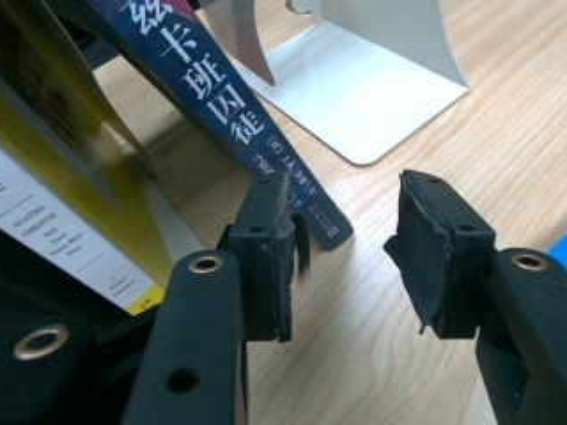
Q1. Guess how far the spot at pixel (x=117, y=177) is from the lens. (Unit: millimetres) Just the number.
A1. 196

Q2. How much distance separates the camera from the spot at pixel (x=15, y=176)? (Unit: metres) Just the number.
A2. 0.094

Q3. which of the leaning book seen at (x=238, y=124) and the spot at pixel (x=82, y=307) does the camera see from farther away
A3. spot at pixel (x=82, y=307)

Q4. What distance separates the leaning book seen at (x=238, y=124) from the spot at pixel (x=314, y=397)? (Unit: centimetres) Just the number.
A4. 10.4

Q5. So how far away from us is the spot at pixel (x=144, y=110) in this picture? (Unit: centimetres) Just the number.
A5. 28.0

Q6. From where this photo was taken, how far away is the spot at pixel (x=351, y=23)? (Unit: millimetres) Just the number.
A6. 265

